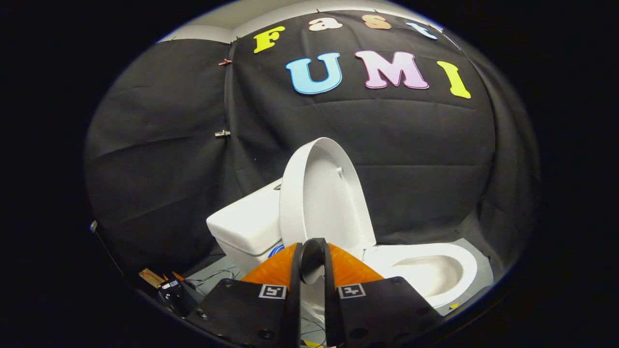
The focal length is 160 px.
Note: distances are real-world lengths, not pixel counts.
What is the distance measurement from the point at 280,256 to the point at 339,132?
2.367 feet

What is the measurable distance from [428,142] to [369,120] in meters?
0.314

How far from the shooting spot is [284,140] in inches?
33.00

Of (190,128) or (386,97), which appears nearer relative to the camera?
(386,97)

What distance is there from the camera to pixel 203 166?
0.780 m

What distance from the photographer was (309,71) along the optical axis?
679 mm

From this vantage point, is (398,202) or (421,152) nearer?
(421,152)

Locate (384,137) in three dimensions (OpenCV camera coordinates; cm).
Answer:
(33.0, -22.9, 66.8)

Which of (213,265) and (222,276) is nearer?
(222,276)

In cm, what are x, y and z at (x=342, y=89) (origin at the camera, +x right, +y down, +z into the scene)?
(14.1, -52.0, 66.0)

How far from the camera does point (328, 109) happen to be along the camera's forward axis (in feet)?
2.344

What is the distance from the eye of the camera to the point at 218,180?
0.877 meters

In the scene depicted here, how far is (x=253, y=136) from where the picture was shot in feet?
2.917

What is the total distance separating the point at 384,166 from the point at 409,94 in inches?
17.68

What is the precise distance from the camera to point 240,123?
0.894 metres

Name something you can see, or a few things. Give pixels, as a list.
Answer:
- tank (246, 224)
- toilet lid (321, 193)
- bowl (428, 270)

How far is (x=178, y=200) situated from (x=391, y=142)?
118.8 cm

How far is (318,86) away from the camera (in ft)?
2.263
